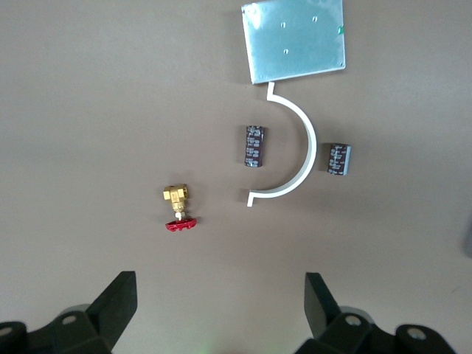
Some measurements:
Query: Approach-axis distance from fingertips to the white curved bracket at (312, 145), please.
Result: About 0.284m along the axis.
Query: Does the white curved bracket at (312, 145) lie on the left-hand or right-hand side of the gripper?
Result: Hmm, right.
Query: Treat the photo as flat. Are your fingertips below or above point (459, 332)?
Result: The fingertips appear above point (459, 332) in the photo.
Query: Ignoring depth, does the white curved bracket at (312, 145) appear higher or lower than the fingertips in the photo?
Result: The white curved bracket at (312, 145) is higher in the photo.
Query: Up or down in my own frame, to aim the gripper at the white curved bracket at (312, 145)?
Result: Move up.
